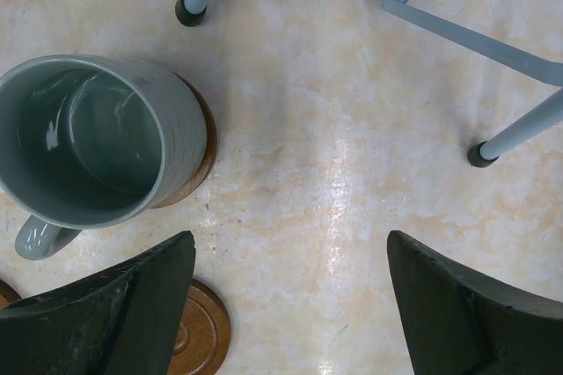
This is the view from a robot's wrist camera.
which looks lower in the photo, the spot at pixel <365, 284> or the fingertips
In the photo, the spot at pixel <365, 284> appears lower than the fingertips.
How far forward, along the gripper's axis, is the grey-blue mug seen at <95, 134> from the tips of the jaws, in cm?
To be level with the grey-blue mug seen at <95, 134>, the gripper must still advance 10.9 cm.
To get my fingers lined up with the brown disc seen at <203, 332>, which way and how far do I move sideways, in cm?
In the left-right direction, the brown disc seen at <203, 332> is displaced from the claw by 7.9 cm to the left.
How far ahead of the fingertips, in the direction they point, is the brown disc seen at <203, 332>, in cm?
The forward offset of the brown disc seen at <203, 332> from the gripper's fingertips along the gripper's pointing direction is 1.3 cm.
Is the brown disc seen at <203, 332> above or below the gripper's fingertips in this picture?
In the picture, the brown disc seen at <203, 332> is below the gripper's fingertips.
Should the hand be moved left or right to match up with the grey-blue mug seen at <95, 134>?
From the hand's current position, the grey-blue mug seen at <95, 134> is to the left.
